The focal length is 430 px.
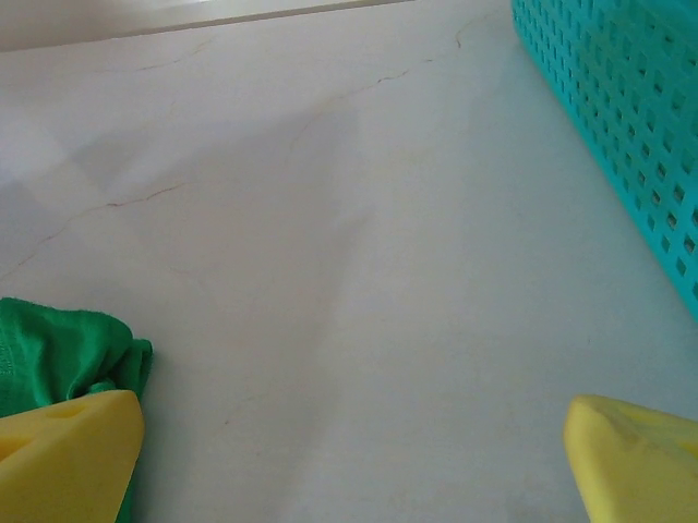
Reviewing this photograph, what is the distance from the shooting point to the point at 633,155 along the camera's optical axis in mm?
165

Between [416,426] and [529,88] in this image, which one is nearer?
[416,426]

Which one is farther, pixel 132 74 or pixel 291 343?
pixel 132 74

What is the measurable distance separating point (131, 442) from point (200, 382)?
8.5 cm

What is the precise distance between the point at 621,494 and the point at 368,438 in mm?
88

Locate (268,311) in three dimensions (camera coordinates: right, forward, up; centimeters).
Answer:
(-3.5, 19.1, -2.2)

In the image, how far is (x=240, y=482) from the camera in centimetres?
15.0

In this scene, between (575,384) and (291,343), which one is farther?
(291,343)

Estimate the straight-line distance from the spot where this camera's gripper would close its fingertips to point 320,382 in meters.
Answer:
0.075

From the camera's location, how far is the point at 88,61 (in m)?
0.398

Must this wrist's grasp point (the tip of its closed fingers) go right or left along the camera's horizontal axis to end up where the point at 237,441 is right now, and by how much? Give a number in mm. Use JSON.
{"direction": "left", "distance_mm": 42}

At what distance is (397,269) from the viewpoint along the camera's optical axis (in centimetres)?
19.3

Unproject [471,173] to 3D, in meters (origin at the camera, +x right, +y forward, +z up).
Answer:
(0.065, 0.223, 0.046)

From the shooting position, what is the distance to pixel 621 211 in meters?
0.191

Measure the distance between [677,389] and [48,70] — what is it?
1.711ft

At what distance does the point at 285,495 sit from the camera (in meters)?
0.145

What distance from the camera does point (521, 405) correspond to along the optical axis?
149 millimetres

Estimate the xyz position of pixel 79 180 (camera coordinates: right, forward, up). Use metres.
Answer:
(-0.176, 0.279, 0.053)

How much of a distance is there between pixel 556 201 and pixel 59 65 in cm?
45.3

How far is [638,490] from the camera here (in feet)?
0.236

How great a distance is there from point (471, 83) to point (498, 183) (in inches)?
3.70

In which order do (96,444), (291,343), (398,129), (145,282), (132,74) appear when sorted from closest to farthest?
1. (96,444)
2. (291,343)
3. (145,282)
4. (398,129)
5. (132,74)

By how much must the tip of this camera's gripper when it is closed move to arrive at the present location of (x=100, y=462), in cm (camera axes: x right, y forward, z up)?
(-4.8, -1.3, -0.5)

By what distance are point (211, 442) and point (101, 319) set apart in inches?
2.51

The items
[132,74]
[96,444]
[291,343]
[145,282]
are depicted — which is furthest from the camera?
[132,74]

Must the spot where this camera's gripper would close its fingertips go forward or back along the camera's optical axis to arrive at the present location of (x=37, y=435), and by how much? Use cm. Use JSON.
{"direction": "back", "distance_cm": 2.3}

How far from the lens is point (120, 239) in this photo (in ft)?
0.778
